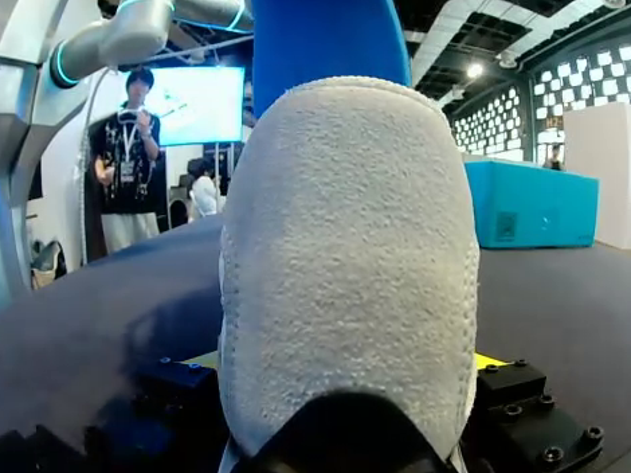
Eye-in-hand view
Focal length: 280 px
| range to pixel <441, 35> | 13 ft. |
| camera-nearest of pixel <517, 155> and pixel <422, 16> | Pixel <422, 16>. |
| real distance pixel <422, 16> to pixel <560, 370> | 19 ft. |
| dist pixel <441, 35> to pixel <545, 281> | 19 ft. |
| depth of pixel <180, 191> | 12 ft. |
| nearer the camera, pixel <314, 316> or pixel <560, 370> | Pixel <314, 316>. |
